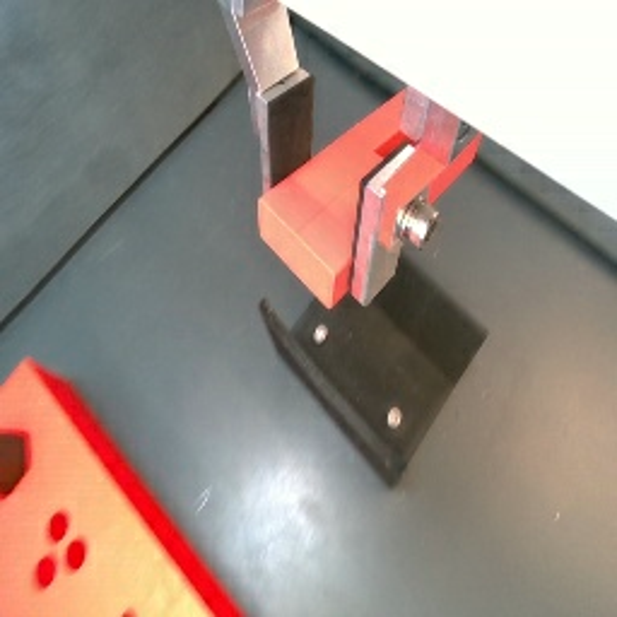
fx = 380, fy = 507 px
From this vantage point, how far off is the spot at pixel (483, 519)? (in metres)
approx. 0.264 metres
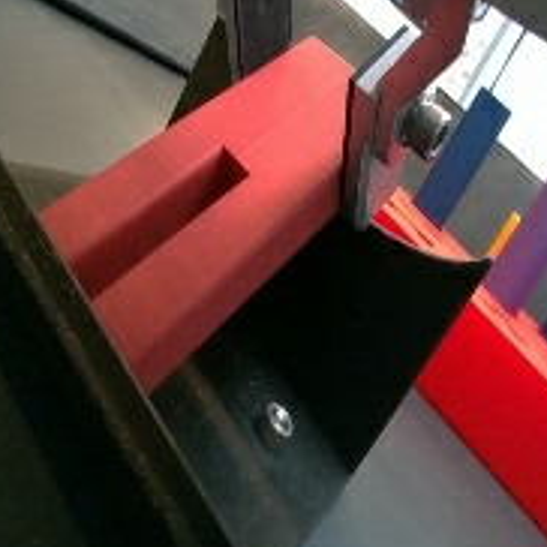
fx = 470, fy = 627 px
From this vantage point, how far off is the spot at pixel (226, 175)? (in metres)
approx. 0.126 metres
